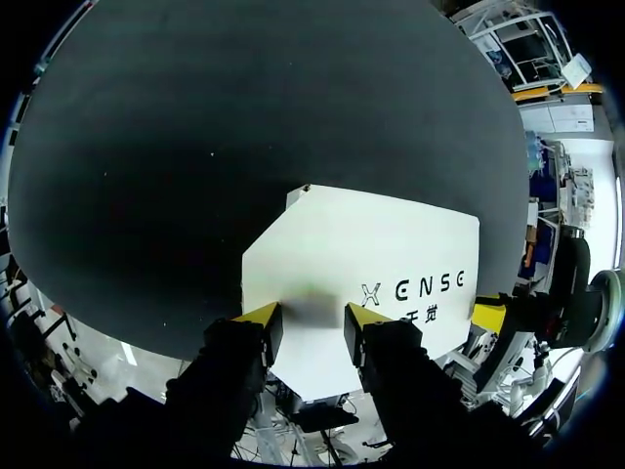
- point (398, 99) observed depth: 16.8 cm
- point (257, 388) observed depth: 5.9 cm
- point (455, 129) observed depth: 20.0 cm
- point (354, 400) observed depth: 127.4 cm
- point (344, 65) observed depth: 14.7 cm
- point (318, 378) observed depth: 10.9 cm
